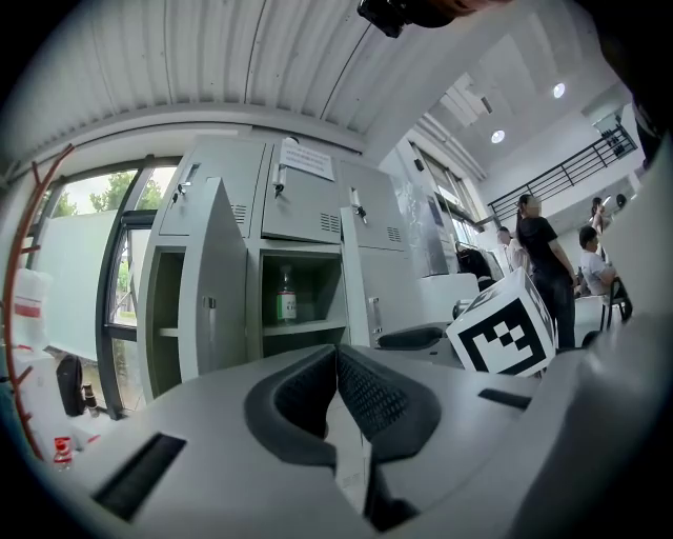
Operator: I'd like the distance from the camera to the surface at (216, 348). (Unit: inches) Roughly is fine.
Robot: 6in
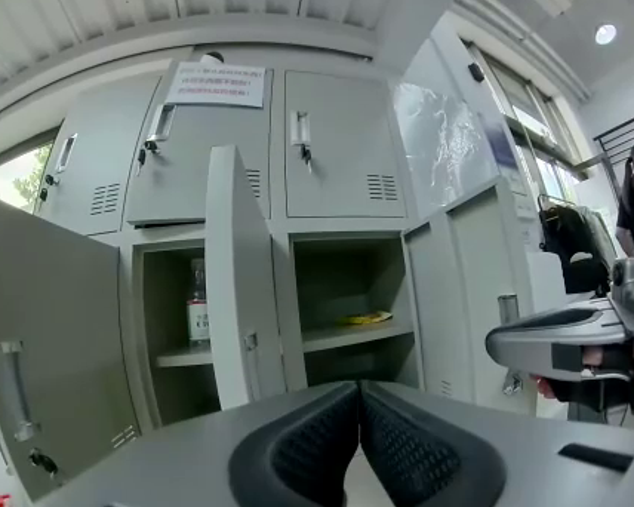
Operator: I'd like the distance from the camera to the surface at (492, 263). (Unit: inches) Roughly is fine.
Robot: 10in
